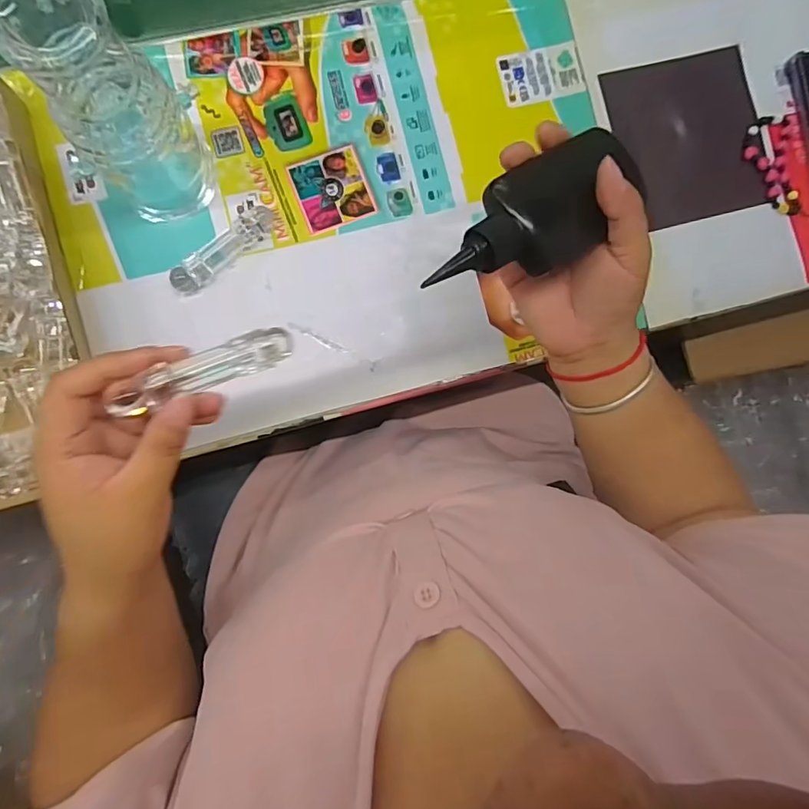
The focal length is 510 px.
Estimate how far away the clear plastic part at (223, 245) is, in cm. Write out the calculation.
Edge pixels: (174, 289), (272, 211)
Physical size ≈ 10.1 cm
Apparent size = √((272 − 174)² + (289 − 211)²) = 125 px
Depth = focal length × physical size / apparent size = 510 × 10.1 / 125 = 41.2 cm
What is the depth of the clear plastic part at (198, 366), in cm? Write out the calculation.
Edge pixels: (105, 406), (292, 338)
Physical size ≈ 10.5 cm
Apparent size = √((292 − 105)² + (406 − 338)²) = 199 px
Depth = focal length × physical size / apparent size = 510 × 10.5 / 199 = 26.9 cm
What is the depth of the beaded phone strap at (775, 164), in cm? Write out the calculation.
Edge pixels: (785, 114), (790, 216)
Physical size ≈ 9.3 cm
Apparent size = √((790 − 785)² + (216 − 114)²) = 102 px
Depth = focal length × physical size / apparent size = 510 × 9.3 / 102 = 46.5 cm
